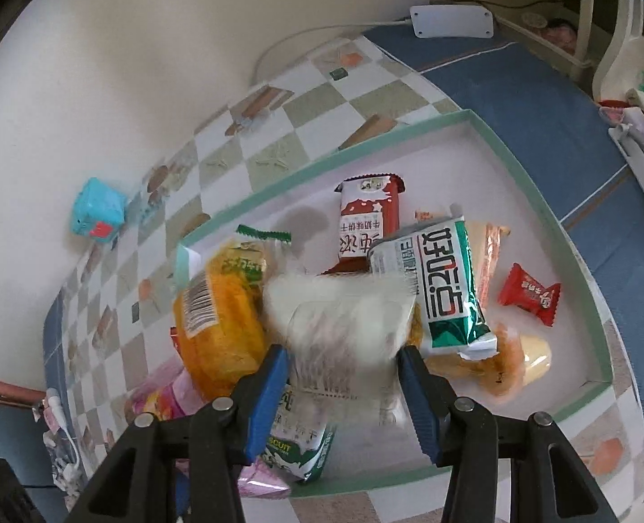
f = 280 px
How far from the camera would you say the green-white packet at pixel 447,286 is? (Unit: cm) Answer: 11.3 cm
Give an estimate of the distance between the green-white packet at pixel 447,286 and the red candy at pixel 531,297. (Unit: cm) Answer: 7.8 cm
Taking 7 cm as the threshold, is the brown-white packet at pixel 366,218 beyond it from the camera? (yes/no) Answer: yes
